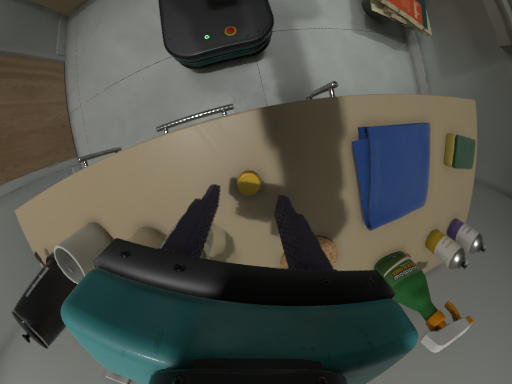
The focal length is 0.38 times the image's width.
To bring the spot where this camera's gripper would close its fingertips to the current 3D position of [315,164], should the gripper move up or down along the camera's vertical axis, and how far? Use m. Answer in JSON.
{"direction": "up", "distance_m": 0.046}

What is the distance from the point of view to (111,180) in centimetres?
25.3

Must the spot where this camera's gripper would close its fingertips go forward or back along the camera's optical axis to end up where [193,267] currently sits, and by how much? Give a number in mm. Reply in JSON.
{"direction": "back", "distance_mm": 140}

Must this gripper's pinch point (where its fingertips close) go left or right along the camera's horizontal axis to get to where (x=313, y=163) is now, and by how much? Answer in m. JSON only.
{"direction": "right", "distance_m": 0.086}

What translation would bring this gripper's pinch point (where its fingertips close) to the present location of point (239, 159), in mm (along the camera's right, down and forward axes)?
(-13, -51, 44)

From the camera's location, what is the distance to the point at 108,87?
2.819ft

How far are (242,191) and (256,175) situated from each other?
2.8 centimetres

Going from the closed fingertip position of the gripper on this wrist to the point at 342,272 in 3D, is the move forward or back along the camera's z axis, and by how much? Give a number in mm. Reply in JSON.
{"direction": "back", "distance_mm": 129}

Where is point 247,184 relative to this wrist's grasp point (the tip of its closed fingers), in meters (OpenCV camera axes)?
(-0.002, -0.019, 0.042)

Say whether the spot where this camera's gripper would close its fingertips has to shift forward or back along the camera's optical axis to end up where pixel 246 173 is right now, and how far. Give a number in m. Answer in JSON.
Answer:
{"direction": "forward", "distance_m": 0.038}

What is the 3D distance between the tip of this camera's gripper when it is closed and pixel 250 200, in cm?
6.3

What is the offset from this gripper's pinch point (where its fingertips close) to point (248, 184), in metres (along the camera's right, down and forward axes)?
(-0.001, -0.019, 0.042)

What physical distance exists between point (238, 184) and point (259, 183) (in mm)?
27

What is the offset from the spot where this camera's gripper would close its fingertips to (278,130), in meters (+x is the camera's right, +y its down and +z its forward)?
(0.037, -0.088, 0.033)

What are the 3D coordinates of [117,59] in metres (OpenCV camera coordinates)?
(-0.858, -0.821, 0.802)

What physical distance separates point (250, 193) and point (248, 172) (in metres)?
0.028

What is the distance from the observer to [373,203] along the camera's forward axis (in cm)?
25.6

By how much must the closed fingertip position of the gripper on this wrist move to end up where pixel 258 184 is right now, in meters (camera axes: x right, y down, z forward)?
(0.012, -0.019, 0.042)

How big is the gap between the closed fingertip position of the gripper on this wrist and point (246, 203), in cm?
6.5

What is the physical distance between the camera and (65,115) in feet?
2.762
